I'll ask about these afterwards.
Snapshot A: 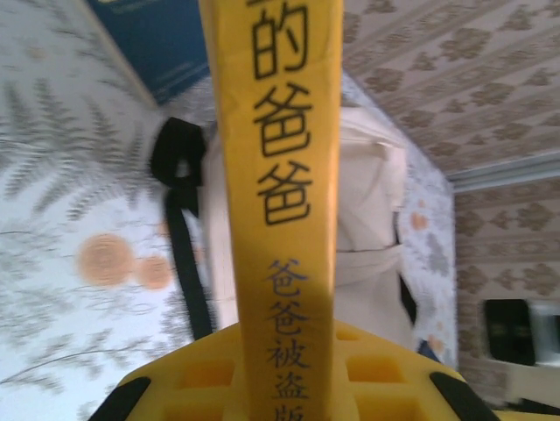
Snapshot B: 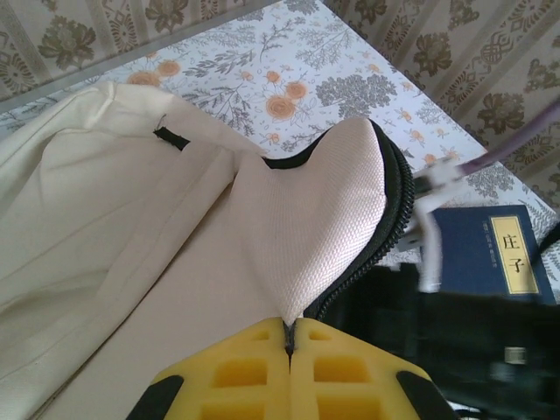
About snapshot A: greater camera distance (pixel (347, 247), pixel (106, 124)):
Pixel (347, 247)
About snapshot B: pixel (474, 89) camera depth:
519 millimetres
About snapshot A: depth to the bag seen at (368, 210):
433 millimetres
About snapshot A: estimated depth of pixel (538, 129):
684 millimetres
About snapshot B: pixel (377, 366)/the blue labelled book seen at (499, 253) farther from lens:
The blue labelled book seen at (499, 253)
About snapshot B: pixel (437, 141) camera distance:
490 millimetres
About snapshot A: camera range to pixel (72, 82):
261 millimetres
